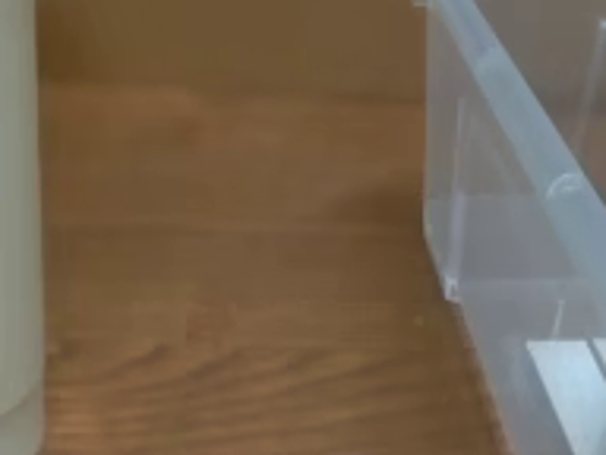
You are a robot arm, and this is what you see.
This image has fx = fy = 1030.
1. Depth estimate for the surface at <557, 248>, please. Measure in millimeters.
Around 246 millimeters.
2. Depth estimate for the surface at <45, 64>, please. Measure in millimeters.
Around 614 millimeters.
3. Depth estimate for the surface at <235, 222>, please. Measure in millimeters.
Around 483 millimeters.
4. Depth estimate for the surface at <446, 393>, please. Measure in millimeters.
Around 382 millimeters.
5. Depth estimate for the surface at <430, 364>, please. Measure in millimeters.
Around 397 millimeters.
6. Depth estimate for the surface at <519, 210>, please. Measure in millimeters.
Around 288 millimeters.
